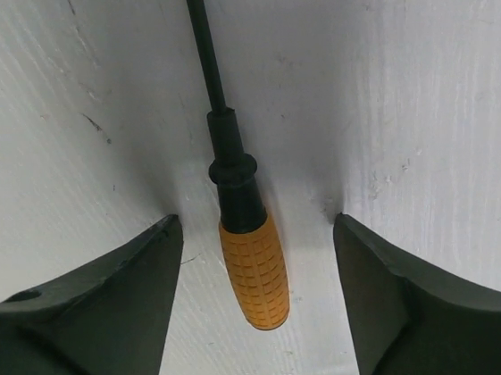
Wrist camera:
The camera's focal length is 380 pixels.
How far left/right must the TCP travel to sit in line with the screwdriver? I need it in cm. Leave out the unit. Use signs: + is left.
+0.3

